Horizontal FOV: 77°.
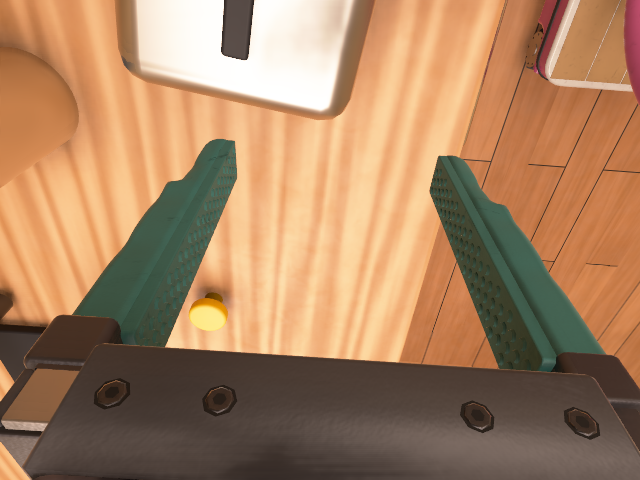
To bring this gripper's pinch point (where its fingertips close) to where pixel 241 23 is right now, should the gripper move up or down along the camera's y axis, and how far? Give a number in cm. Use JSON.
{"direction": "up", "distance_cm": 8.1}

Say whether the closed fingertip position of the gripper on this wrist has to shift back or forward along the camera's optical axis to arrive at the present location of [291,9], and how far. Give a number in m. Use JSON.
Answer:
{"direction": "forward", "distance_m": 0.041}

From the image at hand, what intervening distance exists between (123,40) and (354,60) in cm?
12.8

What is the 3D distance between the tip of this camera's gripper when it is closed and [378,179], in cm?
24.9

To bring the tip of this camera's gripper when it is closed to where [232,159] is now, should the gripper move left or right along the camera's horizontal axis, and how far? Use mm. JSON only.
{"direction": "left", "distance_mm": 40}

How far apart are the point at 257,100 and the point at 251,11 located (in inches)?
1.87

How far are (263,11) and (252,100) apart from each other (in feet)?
0.158

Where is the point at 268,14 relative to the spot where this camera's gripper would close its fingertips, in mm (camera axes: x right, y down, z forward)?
(-33, -87, 43)

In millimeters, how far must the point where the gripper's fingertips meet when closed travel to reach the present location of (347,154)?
233

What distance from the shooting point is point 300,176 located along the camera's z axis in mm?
407

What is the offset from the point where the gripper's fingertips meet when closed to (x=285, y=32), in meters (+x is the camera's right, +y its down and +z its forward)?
(-0.025, -0.080, 0.048)

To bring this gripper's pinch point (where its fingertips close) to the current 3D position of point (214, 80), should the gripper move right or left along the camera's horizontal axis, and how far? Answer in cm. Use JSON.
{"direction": "left", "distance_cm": 6.7}

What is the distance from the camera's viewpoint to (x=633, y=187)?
4.648 feet

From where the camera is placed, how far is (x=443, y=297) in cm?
175.4

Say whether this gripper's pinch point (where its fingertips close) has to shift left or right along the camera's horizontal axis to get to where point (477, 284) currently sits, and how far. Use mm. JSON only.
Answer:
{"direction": "right", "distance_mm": 39}

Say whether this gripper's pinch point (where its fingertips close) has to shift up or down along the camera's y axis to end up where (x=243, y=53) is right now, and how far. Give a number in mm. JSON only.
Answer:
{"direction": "up", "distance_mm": 70}

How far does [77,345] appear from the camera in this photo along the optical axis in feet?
0.235

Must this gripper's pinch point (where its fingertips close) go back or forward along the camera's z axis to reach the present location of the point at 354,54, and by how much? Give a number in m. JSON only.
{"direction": "forward", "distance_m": 0.058}

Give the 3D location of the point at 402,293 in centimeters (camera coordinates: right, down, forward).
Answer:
(10.2, 6.6, 49.8)

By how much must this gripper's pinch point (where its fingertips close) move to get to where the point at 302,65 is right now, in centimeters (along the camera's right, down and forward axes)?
(-1.6, -6.7, 5.7)
